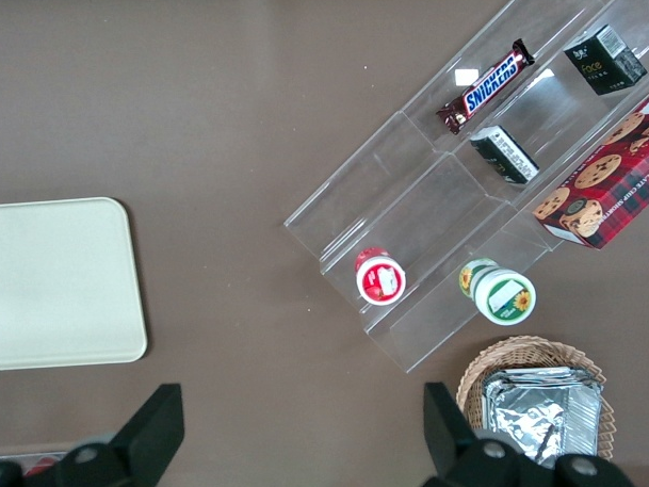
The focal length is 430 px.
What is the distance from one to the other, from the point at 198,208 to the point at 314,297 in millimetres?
211

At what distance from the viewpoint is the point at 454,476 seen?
0.297ft

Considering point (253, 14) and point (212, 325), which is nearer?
point (253, 14)

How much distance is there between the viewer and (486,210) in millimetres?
588

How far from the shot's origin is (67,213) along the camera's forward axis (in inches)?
24.29

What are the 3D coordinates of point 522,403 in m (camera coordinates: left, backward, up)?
(-0.271, -0.578, -0.219)

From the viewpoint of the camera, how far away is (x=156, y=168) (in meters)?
0.602

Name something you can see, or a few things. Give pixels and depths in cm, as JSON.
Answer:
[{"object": "tray", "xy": [60, 281], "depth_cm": 63.9}]

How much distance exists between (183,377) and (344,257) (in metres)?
0.320

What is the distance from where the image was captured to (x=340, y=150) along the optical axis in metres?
0.585

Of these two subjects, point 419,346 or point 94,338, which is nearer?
point 419,346

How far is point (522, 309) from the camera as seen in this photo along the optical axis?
0.377 m

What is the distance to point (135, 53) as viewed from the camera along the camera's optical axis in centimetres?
57.4

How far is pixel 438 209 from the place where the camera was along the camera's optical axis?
0.596 m

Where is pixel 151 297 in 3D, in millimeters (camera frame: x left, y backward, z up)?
(256, -635, -81)

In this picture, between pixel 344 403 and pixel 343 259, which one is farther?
pixel 344 403

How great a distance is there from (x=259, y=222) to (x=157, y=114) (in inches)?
7.94

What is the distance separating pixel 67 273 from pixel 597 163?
2.314 ft
